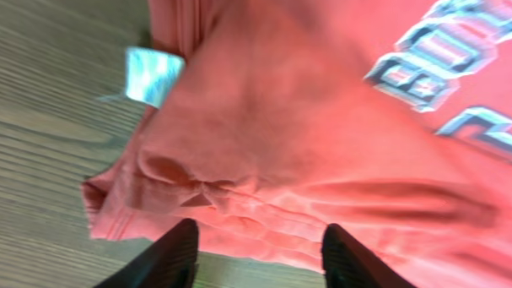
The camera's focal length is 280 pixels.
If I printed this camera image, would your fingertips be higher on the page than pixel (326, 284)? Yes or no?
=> Yes.
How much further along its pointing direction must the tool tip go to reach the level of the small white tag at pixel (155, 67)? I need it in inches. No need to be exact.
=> Approx. 3 inches.
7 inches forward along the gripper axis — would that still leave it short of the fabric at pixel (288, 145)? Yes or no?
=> No.
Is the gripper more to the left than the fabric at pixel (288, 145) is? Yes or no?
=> Yes.
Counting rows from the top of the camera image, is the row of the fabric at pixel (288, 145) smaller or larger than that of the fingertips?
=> Smaller.
